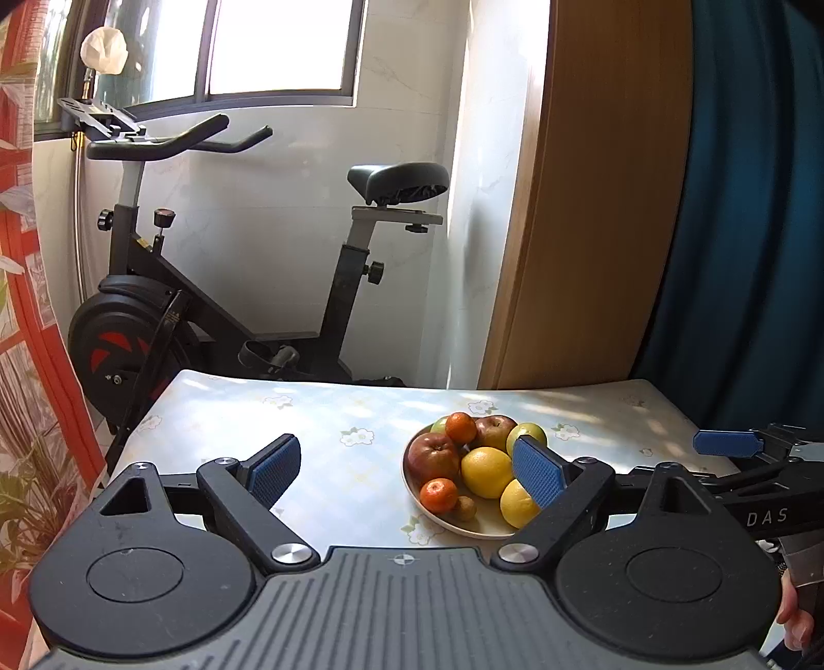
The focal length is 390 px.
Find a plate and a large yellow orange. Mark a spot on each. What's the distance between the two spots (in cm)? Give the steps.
Plate: at (487, 524), depth ≈ 38.1 cm
Large yellow orange: at (484, 468), depth ≈ 39.2 cm
Difference across the image ≈ 6.3 cm
Depth difference = 39.2 − 38.1 = 1.1 cm
Straight-line distance = √(difference across the image² + depth difference²) = √(6.3² + 1.1²) = 6.4 cm
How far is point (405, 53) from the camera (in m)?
0.842
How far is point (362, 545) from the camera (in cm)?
35.1
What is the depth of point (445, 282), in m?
1.020
